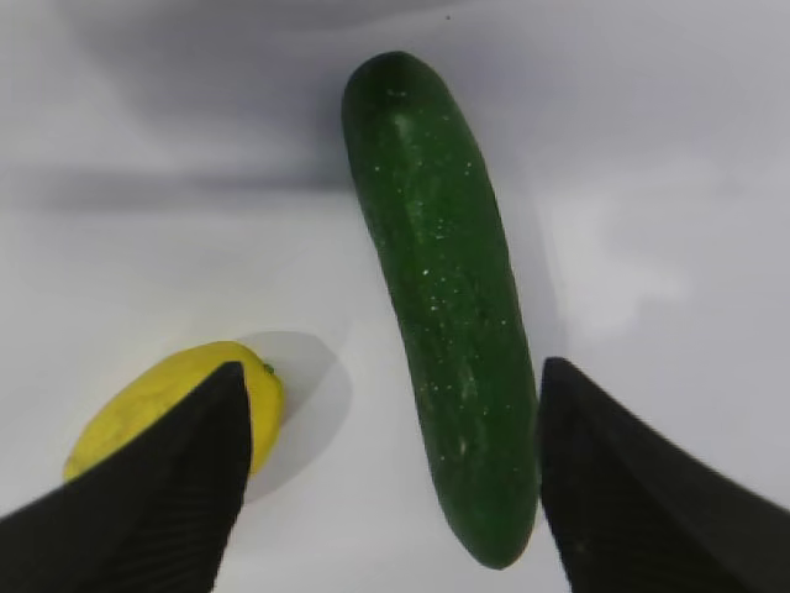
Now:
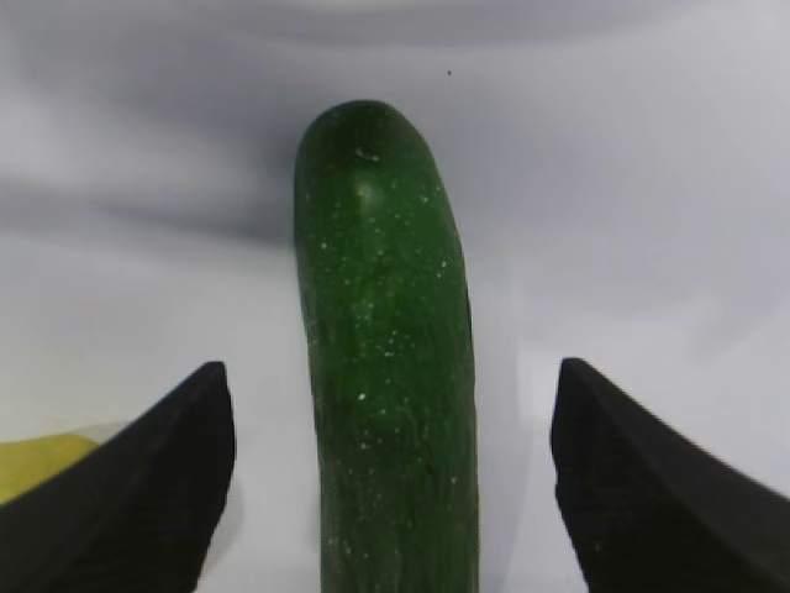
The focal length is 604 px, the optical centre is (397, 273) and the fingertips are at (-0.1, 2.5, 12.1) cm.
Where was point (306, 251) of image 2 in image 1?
[364, 177]
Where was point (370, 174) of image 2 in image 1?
[402, 107]
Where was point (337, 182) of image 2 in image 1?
[378, 119]
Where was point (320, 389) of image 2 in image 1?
[392, 278]
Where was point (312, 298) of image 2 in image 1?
[375, 211]
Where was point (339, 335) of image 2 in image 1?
[401, 230]
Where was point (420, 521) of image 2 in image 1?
[484, 354]
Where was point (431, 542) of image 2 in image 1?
[495, 368]
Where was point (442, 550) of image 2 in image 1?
[504, 372]
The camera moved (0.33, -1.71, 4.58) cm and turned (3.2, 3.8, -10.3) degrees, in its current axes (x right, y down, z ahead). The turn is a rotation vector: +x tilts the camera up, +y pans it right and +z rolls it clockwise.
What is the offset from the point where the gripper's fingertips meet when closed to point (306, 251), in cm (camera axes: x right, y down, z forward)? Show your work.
Match in image 1: (364, 177)
Lens distortion: small
With the camera's turn undone = (364, 177) rotated by (-3.2, -3.8, 10.3) degrees = (339, 203)
Parallax in y = 203 - 251 = -48 px
Pixels from centre = 203 - 273 = -70 px
Depth = (focal length * move down - pixels from centre * move ahead) / parallax = (604 * (-1.71) - (-70) * 4.58) / (-48) = (-1032.84 - (-320.6)) / (-48) = -712.24 / (-48) = 14.8 cm
Right of the camera = (x - centre x) * depth / focal length = (306 - 397) * 14.8 / 604 = -2.2 cm
Down from the camera = (y - centre y) * depth / focal length = (251 - 273) * 14.8 / 604 = -0.5 cm
Offset = (right, down, depth) - fingertips = (-2.2, -0.5, 14.8) - (-0.1, 2.5, 12.1) = (-2.1, -3.0, 2.7) cm
Would closing now pinch that exact spot? no
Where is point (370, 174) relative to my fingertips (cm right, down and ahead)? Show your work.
Match in image 1: (402, 107)
Lens distortion: small
With the camera's turn undone = (402, 107) rotated by (-3.2, -3.8, 10.3) degrees = (389, 143)
Parallax in y = 143 - 174 = -31 px
Pixels from centre = 143 - 273 = -130 px
Depth = (focal length * move down - pixels from centre * move ahead) / parallax = (604 * (-1.71) - (-130) * 4.58) / (-31) = (-1032.84 - (-595.4)) / (-31) = -437.44 / (-31) = 14.1 cm
Right of the camera = (x - centre x) * depth / focal length = (370 - 397) * 14.1 / 604 = -0.6 cm
Down from the camera = (y - centre y) * depth / focal length = (174 - 273) * 14.1 / 604 = -2.3 cm
Offset = (right, down, depth) - fingertips = (-0.6, -2.3, 14.1) - (-0.1, 2.5, 12.1) = (-0.5, -4.8, 2.0) cm
Would closing now pinch that exact spot? no
